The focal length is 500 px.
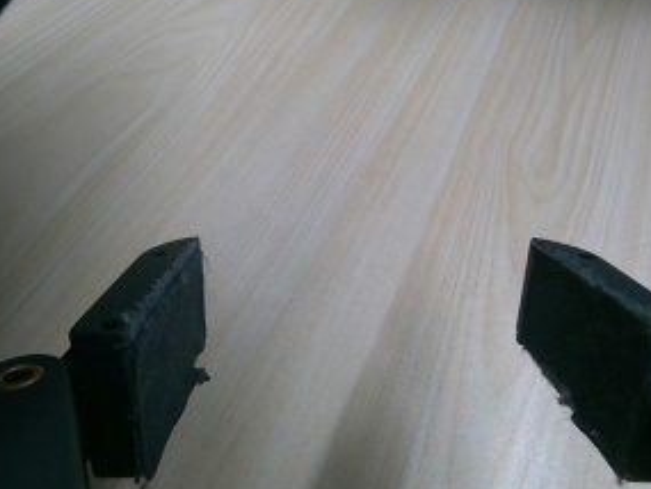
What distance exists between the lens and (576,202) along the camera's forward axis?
0.630 feet

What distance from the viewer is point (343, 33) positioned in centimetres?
24.7

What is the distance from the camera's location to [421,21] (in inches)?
10.17

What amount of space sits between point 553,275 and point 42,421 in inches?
3.28

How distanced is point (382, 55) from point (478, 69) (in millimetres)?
46

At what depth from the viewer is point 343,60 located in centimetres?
23.4

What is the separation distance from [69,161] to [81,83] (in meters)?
0.05

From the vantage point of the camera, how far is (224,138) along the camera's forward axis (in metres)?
0.20

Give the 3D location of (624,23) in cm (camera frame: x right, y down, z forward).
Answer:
(16.4, -12.1, 27.1)

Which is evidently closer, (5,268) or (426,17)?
(5,268)

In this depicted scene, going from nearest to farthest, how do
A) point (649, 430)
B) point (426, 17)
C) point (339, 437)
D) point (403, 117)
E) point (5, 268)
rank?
point (649, 430), point (339, 437), point (5, 268), point (403, 117), point (426, 17)

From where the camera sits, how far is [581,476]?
13.4 centimetres

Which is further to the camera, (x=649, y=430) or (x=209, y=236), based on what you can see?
(x=209, y=236)

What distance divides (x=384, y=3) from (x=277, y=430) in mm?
227

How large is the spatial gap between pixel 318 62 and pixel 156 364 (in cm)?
18.9

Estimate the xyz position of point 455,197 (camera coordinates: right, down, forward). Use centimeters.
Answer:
(4.9, -1.8, 18.9)

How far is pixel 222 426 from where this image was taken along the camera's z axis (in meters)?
0.14

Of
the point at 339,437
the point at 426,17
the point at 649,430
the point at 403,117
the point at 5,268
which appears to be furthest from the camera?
the point at 426,17

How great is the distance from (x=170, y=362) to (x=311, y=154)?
5.12 inches

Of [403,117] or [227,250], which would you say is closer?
[227,250]

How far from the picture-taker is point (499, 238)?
179 mm

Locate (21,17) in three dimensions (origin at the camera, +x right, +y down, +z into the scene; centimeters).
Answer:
(-14.8, -11.1, 23.7)

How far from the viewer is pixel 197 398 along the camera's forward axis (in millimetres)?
139
